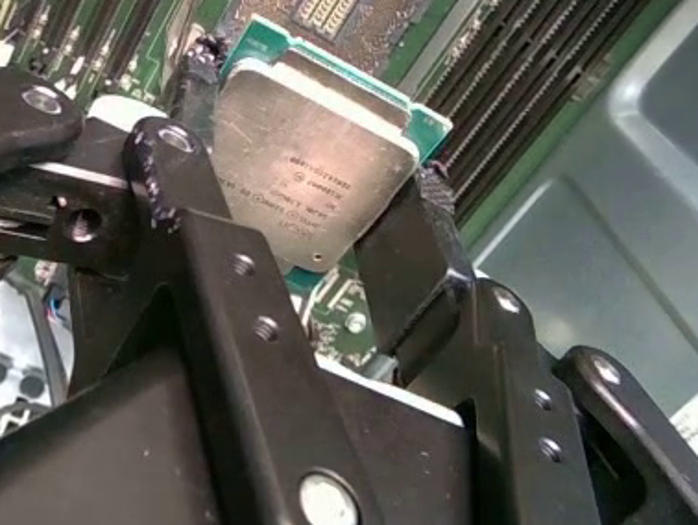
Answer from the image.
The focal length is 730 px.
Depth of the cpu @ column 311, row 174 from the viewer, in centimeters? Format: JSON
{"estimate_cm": 15}
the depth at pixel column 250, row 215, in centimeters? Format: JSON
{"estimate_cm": 15}
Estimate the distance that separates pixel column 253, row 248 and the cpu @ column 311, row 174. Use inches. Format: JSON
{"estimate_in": 2}
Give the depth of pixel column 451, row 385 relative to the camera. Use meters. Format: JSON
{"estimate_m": 0.11}
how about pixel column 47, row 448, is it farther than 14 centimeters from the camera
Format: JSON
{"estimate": false}
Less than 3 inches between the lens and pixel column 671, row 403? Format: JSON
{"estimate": false}
